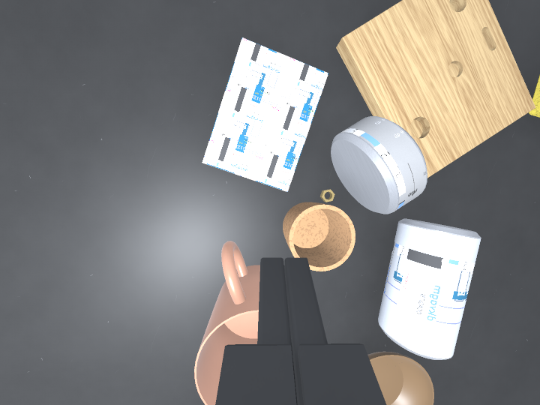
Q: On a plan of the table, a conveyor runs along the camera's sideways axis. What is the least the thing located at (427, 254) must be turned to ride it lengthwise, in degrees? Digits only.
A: 80
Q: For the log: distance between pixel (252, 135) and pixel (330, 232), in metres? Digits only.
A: 0.132
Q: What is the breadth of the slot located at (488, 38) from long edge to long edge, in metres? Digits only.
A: 0.009
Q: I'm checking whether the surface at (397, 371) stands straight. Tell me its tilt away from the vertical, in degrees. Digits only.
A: 89
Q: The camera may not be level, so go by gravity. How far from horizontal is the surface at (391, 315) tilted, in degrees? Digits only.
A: 80
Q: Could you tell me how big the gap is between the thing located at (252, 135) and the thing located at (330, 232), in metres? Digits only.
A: 0.018
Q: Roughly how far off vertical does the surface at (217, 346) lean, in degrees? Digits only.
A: 2
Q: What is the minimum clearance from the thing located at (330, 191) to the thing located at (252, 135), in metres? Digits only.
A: 0.039
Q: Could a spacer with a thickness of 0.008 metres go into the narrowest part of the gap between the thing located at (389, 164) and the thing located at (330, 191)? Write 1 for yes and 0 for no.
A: 1
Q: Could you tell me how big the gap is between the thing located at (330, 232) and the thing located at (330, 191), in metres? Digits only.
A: 0.006
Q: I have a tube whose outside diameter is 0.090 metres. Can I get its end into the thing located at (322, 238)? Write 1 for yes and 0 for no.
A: 0
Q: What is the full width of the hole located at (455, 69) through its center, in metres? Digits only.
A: 0.016
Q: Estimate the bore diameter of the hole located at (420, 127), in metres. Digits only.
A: 0.022
